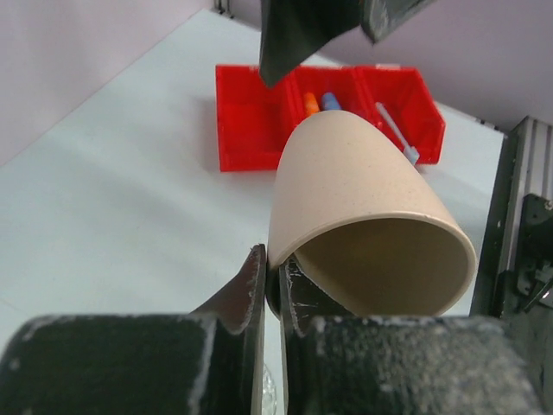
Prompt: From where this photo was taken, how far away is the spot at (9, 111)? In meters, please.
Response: 0.470 meters.

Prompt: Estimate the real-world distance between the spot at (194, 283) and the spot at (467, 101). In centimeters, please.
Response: 67.5 centimeters.

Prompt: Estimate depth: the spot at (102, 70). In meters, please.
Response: 0.583 meters.

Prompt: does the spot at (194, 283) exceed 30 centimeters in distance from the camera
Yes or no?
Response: Yes.

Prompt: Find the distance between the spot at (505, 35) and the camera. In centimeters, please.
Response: 60.6 centimeters.

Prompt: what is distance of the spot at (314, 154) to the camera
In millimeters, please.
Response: 152 millimeters.

